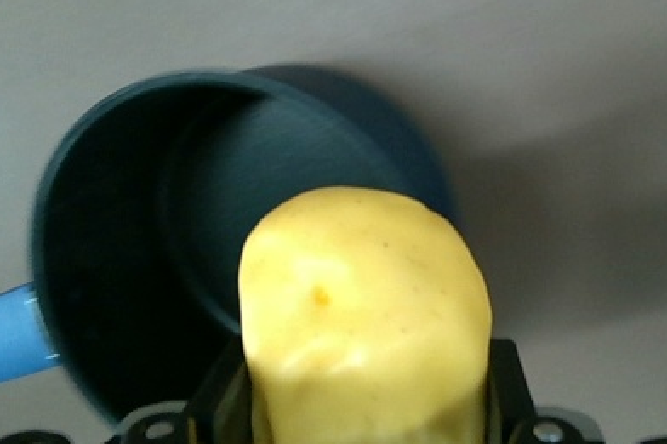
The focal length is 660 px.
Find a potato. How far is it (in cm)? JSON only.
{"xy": [364, 291], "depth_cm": 13.5}
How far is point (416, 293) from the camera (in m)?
0.136
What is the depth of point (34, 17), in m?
0.340
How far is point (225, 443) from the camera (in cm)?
12.7
